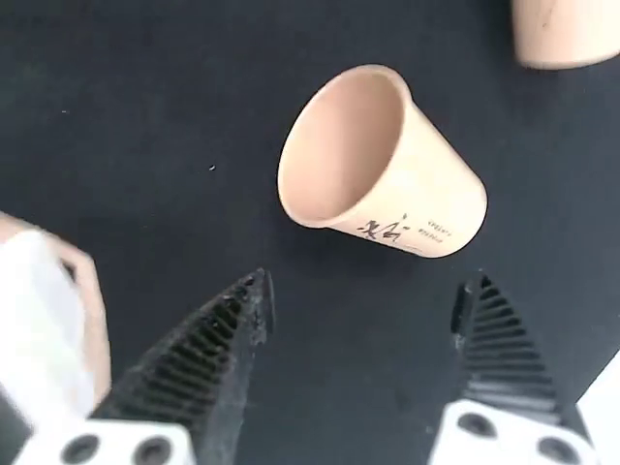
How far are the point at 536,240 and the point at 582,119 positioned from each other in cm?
8.7

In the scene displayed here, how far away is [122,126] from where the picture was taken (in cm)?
18.7

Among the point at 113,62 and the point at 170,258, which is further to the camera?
the point at 170,258

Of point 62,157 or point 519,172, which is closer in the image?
point 62,157

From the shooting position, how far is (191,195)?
0.21 m

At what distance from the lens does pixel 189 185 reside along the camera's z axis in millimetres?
206

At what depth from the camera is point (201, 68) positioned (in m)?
0.19

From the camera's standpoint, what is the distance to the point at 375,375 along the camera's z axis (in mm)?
298

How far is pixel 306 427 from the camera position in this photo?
11.31 inches

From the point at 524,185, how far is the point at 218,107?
0.21 metres

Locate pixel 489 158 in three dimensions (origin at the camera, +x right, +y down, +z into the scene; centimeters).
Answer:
(11.5, -4.3, 27.5)

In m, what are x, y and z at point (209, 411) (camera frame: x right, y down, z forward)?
(-0.018, 0.036, 0.085)

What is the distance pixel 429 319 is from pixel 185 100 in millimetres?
211

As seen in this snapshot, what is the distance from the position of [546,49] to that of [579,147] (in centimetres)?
11.4

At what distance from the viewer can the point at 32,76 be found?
16.8 cm

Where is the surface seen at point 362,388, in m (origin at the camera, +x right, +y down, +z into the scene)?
(0.039, 0.109, 0.297)

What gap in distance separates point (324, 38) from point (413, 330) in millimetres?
194

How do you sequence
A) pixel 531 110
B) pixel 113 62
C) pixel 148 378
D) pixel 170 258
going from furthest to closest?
1. pixel 531 110
2. pixel 170 258
3. pixel 113 62
4. pixel 148 378

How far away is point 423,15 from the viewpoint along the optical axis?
229 millimetres

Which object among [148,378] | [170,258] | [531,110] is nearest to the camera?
[148,378]

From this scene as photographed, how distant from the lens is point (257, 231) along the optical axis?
0.23m

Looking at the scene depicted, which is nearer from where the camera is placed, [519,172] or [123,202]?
[123,202]

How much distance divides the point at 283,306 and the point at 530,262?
0.626ft
